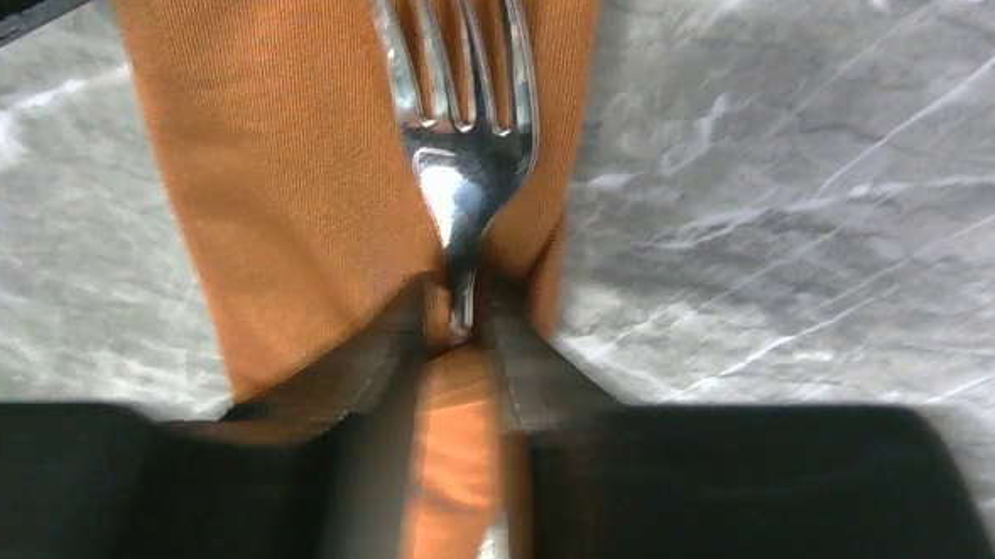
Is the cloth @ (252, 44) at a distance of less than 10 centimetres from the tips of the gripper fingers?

yes

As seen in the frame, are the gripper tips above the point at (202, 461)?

yes

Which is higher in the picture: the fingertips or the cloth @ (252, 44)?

the cloth @ (252, 44)

